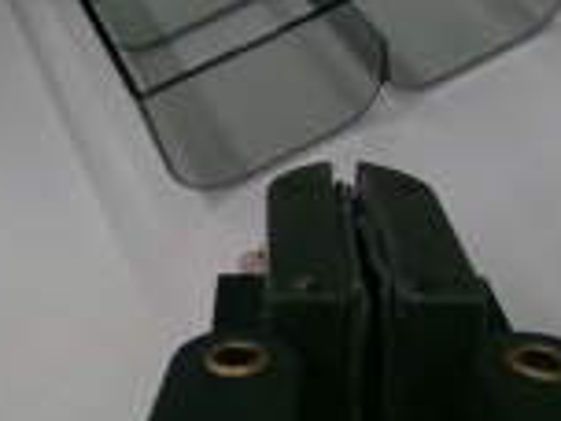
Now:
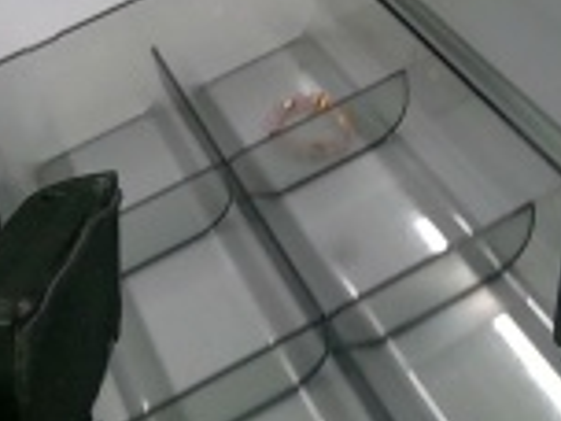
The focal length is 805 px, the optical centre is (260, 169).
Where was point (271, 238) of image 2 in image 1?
out of view
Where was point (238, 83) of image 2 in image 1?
out of view
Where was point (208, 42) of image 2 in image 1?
out of view
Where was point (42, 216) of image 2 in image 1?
on the gripper
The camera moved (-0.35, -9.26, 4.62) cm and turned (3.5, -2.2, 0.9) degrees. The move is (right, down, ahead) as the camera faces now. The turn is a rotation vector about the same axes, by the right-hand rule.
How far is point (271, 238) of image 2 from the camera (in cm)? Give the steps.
Match in image 1: out of view, so can't triangulate
Depth by eye: about 23.5 cm
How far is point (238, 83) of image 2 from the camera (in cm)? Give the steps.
Match in image 1: out of view, so can't triangulate
Depth by eye: about 28.4 cm
